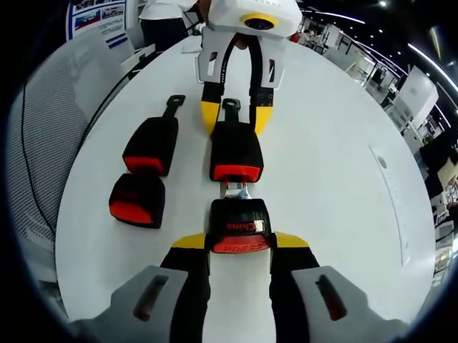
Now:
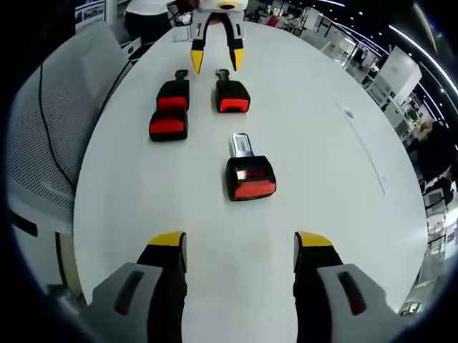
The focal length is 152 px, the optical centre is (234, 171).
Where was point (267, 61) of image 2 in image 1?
[291, 87]
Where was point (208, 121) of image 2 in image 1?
[195, 195]
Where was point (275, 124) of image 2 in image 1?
[295, 200]
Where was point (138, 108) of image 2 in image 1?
[113, 154]
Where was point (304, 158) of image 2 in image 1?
[324, 253]
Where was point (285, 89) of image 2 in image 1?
[314, 132]
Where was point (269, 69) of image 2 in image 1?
[294, 99]
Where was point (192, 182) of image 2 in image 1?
hidden
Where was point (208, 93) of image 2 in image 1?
[204, 141]
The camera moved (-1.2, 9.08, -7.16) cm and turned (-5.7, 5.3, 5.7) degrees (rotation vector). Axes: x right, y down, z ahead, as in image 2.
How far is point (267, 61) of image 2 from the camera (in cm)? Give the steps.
Same point in image 1: (291, 87)
Lens distortion: too large to triangulate
Depth by eye ≈ 36.7 cm
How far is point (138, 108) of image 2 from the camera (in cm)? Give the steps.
Same point in image 1: (113, 154)
Lens distortion: too large to triangulate
Depth by eye ≈ 21.1 cm
